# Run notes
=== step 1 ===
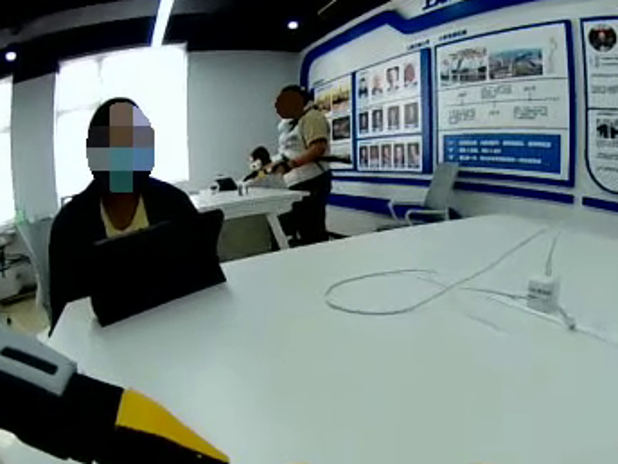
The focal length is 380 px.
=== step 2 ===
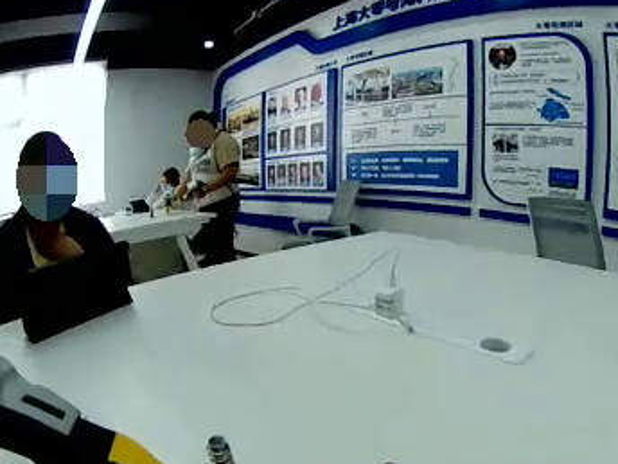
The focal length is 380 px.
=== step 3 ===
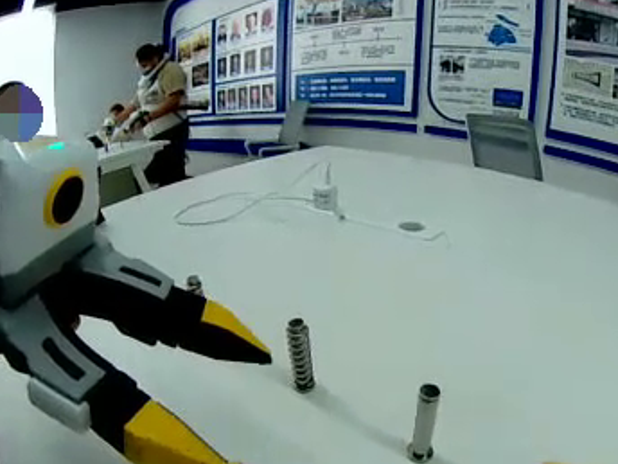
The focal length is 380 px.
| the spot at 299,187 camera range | 0.84 metres |
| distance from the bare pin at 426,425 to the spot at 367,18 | 2.74 metres |
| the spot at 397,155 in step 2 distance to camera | 2.64 metres |
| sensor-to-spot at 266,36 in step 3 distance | 3.07 metres |
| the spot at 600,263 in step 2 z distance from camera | 1.24 metres |
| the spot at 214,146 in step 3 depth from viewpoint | 4.08 metres |
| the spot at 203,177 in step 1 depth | 4.50 metres |
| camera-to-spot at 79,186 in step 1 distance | 3.79 metres |
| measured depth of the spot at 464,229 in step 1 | 0.89 metres |
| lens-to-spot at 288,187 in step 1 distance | 2.59 metres |
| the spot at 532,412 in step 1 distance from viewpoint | 0.22 metres |
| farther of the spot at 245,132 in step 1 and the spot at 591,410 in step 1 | The spot at 245,132 in step 1 |
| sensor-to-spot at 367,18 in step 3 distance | 2.36 metres |
